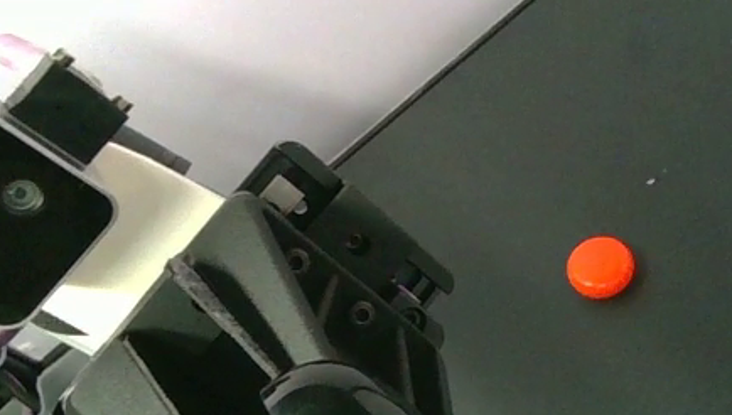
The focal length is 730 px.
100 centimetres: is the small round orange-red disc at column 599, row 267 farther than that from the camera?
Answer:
no
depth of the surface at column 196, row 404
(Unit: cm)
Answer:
15.5
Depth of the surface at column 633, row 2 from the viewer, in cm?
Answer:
70.7
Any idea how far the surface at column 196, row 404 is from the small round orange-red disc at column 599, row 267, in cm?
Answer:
43.6
